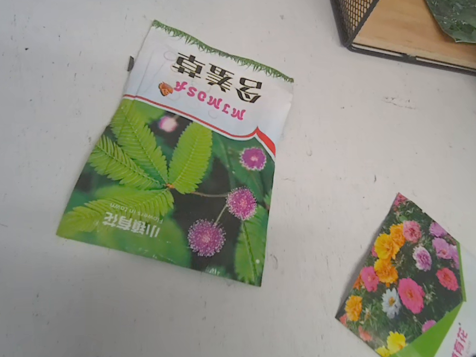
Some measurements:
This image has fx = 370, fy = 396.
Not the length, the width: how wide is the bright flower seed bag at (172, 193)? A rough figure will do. 10 cm
